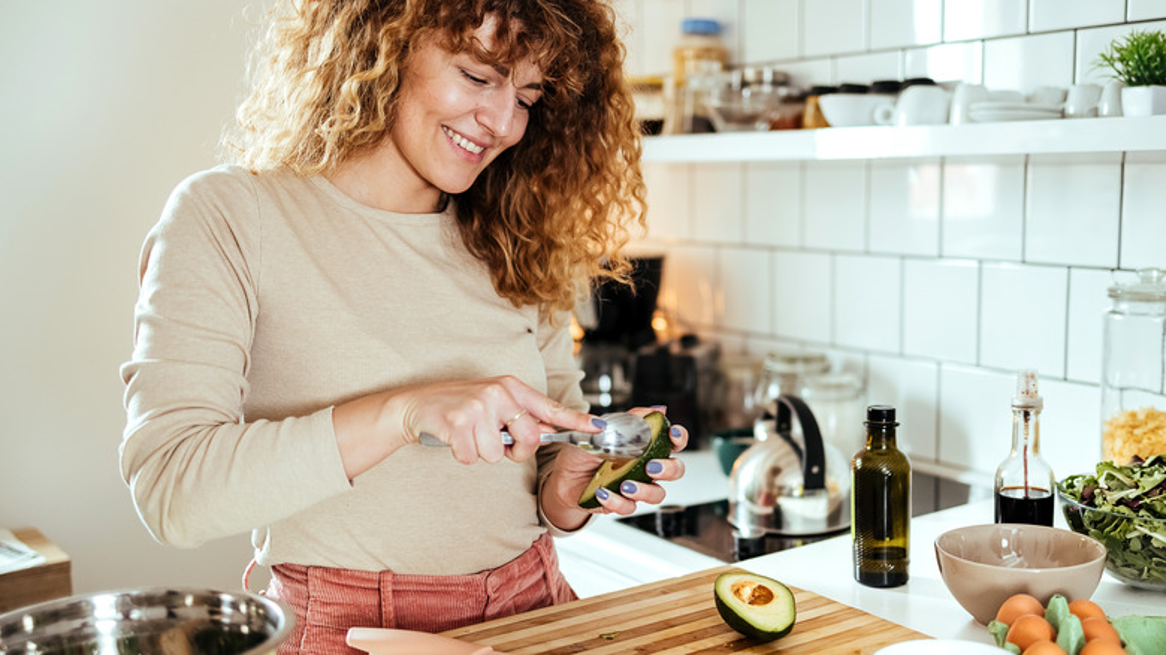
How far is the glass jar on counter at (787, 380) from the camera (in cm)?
218.8
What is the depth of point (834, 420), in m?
2.100
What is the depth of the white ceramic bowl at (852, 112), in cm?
185.1
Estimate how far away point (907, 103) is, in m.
1.723
